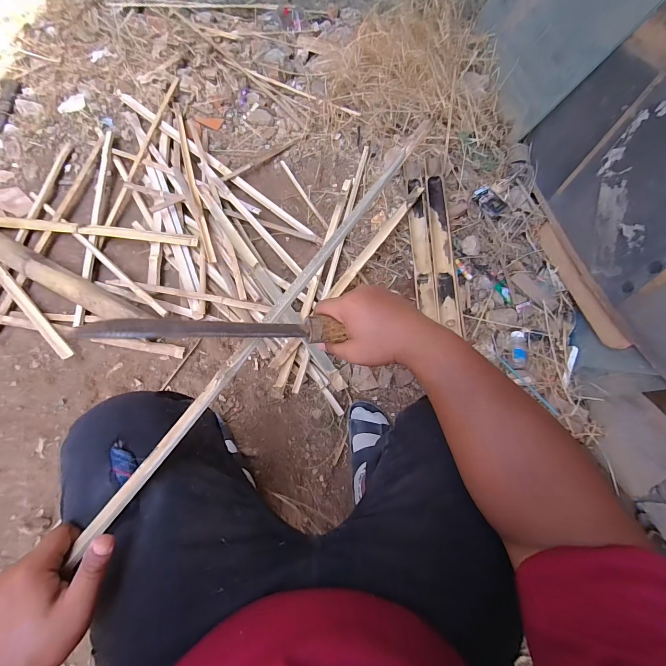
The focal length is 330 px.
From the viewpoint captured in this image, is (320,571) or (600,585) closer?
(600,585)

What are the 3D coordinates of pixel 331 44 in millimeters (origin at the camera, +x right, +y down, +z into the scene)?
(-7, -1186, 1347)

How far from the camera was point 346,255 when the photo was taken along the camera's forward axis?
99.5cm

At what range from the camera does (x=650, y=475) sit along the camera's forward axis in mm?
723

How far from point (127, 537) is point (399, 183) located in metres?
1.147

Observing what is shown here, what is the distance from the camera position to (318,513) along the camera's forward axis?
72.9cm

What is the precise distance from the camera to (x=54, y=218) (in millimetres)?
1017

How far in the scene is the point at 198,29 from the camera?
137.6 cm

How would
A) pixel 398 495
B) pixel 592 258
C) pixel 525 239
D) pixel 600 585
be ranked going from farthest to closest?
1. pixel 525 239
2. pixel 592 258
3. pixel 398 495
4. pixel 600 585

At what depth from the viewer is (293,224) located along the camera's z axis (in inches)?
42.16

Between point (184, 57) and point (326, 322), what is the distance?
1498 millimetres

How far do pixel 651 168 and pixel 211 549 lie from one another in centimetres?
108.5

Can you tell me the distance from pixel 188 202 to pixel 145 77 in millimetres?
669

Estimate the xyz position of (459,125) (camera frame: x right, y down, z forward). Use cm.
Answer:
(46.3, -75.8, 119.8)

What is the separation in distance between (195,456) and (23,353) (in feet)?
2.566

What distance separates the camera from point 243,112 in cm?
124.1

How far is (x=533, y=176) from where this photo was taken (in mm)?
1094

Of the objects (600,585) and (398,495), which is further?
(398,495)

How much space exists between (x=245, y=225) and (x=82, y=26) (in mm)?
1276

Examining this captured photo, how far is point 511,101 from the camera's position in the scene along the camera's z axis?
47.11 inches

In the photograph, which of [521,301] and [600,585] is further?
[521,301]

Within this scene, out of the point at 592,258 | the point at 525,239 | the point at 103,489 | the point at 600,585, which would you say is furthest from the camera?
the point at 525,239

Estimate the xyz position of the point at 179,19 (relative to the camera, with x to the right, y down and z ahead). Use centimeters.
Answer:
(-65.2, -133.4, 139.2)
